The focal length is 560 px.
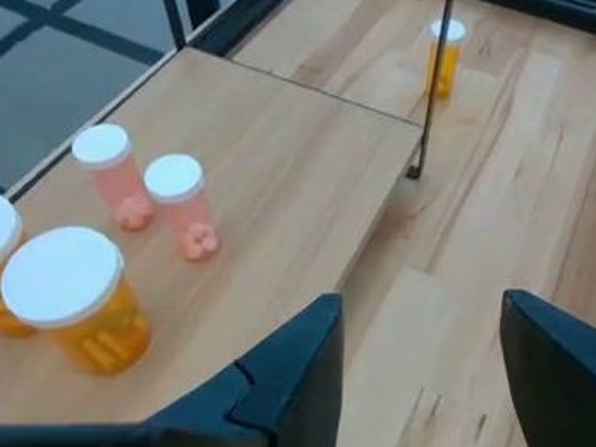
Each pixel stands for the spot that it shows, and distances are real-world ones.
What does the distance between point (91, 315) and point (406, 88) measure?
1.067 feet

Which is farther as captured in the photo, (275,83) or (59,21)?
(59,21)

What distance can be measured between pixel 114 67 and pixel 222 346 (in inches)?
67.43

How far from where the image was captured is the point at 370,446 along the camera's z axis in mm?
298

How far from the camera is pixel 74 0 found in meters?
2.05

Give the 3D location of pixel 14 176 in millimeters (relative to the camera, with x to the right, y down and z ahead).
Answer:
(-740, -125, 1572)

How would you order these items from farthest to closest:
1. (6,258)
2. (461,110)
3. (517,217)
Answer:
(461,110) → (517,217) → (6,258)

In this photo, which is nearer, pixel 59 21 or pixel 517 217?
pixel 517 217

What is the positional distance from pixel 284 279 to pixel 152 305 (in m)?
0.07

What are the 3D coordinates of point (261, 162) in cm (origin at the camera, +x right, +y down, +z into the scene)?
(-2.2, -3.9, 36.1)

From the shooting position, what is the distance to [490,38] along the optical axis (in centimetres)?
50.2

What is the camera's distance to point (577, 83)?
0.46 metres

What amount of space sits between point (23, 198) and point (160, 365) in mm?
143

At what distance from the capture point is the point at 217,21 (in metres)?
0.50

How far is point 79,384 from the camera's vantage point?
28.2 centimetres

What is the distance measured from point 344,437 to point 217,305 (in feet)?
0.33

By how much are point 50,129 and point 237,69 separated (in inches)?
55.81

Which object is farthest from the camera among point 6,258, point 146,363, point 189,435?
point 146,363

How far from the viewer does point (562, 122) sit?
432 millimetres

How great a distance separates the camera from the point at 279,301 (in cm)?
30.2

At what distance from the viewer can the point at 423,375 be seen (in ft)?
1.04

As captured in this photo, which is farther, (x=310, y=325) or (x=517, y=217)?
(x=517, y=217)

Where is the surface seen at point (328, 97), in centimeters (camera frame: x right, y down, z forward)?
(2.3, -9.0, 39.6)
